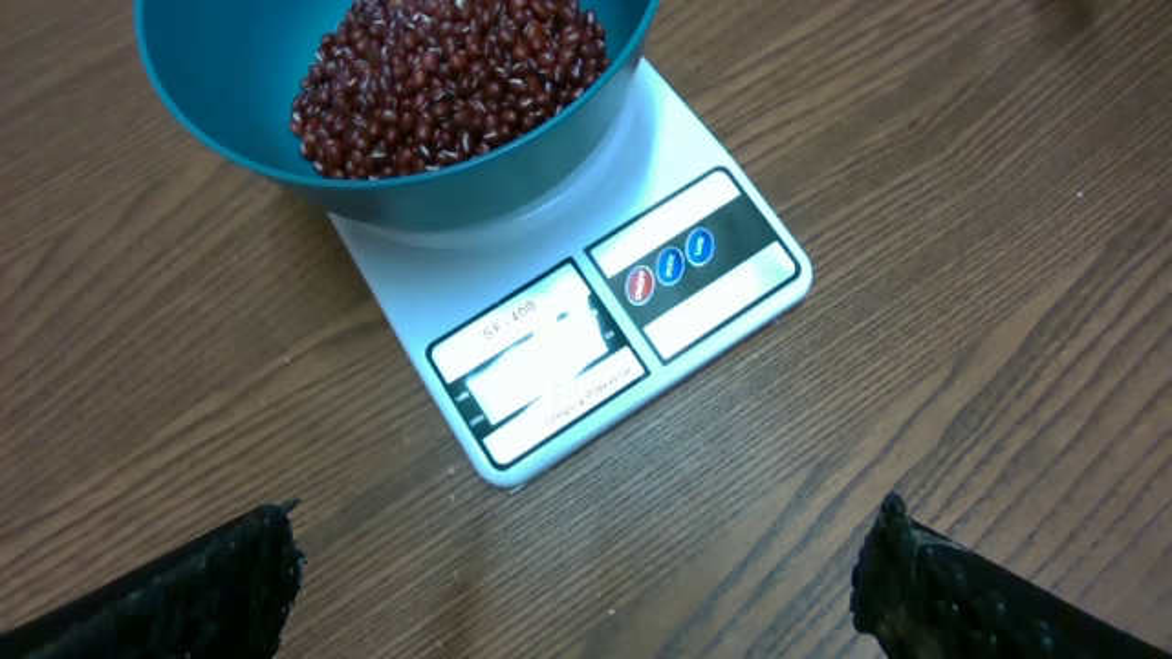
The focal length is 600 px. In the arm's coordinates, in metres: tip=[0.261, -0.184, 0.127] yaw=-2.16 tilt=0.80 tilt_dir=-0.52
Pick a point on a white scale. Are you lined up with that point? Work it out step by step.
White scale: pixel (559, 308)
Where the gripper would land if lowered straight down: (611, 543)
Error right in the picture ≈ -0.018 m
Error up in the picture ≈ 0.087 m
Picture right, in the arm's axes = (cos(yaw), sin(yaw)) = (cos(-2.16), sin(-2.16)) = (-0.556, -0.831)
Picture up, in the arm's axes = (-sin(yaw), cos(yaw)) = (0.831, -0.556)
Move = error right * picture right + error up * picture up = -0.018 * (-0.556, -0.831) + 0.087 * (0.831, -0.556) = (0.082, -0.033) m
New position = tip + move = (0.261, -0.184) + (0.082, -0.033) = (0.343, -0.217) m
Length of the move = sqrt(0.082^2 + (-0.033)^2) = 0.088 m
Lined up (within 0.02 m)? 0.088 >= 0.02, so no
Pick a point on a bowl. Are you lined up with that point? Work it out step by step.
Bowl: pixel (226, 48)
Where the gripper would land if lowered straight down: (611, 543)
Error right in the picture ≈ -0.134 m
Error up in the picture ≈ 0.167 m
Picture right, in the arm's axes = (cos(yaw), sin(yaw)) = (cos(-2.16), sin(-2.16)) = (-0.556, -0.831)
Picture up, in the arm's axes = (-sin(yaw), cos(yaw)) = (0.831, -0.556)
Move = error right * picture right + error up * picture up = -0.134 * (-0.556, -0.831) + 0.167 * (0.831, -0.556) = (0.213, 0.019) m
New position = tip + move = (0.261, -0.184) + (0.213, 0.019) = (0.474, -0.165) m
Length of the move = sqrt(0.213^2 + 0.019^2) = 0.214 m
Lined up (within 0.02 m)? 0.214 >= 0.02, so no
